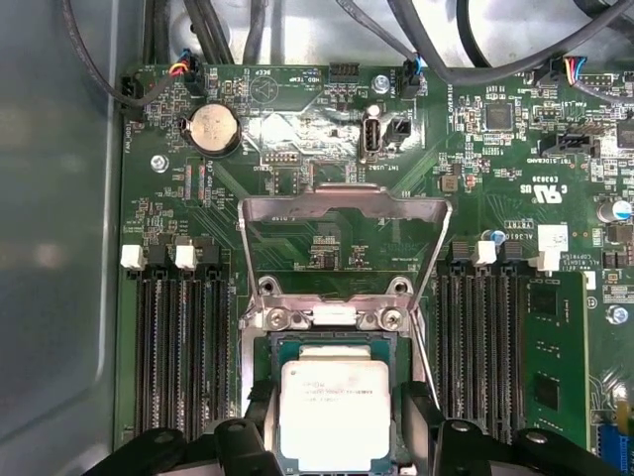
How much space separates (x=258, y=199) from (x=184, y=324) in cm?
7.8

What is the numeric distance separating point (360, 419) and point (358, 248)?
68mm

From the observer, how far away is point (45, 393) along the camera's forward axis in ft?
0.402

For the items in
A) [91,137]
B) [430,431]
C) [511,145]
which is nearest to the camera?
[430,431]

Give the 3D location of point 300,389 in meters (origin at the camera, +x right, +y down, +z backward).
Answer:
(-0.005, 0.058, -0.154)

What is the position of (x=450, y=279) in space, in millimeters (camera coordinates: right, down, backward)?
(56, 15, -163)

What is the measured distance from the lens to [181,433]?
0.105 metres

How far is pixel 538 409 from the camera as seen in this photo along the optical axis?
15.0 cm

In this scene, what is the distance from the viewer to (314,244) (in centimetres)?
16.6

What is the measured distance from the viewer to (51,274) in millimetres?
124

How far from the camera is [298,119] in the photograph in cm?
16.9

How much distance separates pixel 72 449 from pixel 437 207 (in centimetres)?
14.9

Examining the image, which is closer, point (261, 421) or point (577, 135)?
point (261, 421)

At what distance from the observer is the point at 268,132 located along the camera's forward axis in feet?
0.552

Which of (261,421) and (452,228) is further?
(452,228)

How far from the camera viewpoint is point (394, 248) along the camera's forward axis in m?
0.166

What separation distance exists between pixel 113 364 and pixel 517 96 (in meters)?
0.206
